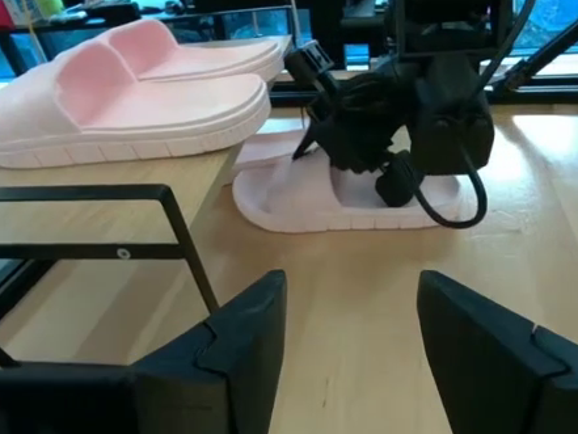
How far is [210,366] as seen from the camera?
0.202ft

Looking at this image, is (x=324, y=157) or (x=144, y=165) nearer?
(x=144, y=165)

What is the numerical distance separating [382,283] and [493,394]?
315 millimetres

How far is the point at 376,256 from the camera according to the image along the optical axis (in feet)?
1.338

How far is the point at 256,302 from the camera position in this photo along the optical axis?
0.279 ft

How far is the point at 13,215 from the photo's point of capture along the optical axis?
25.2 cm

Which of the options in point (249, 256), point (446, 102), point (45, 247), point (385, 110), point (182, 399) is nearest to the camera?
point (182, 399)

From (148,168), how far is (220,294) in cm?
15.1

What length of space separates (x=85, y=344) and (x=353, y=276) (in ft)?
0.788

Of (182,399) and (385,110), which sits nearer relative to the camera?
(182,399)

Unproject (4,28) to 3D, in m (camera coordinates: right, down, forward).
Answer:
(-1.474, -0.980, 2.256)

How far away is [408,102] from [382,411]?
244mm

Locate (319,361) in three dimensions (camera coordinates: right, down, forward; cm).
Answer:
(2.3, 11.1, 32.4)

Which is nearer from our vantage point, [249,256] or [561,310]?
[561,310]

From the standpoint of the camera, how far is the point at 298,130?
617 millimetres

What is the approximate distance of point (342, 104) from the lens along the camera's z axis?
37.5 cm

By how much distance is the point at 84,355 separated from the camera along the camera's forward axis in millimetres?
358

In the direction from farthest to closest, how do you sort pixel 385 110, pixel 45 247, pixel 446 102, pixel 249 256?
1. pixel 249 256
2. pixel 385 110
3. pixel 446 102
4. pixel 45 247

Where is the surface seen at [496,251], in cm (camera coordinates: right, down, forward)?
(19.7, 3.2, 39.3)

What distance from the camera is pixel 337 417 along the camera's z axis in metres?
0.286

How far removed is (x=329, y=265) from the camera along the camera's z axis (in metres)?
0.408

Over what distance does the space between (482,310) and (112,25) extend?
2.429 m

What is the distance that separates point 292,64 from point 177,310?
24.8 cm
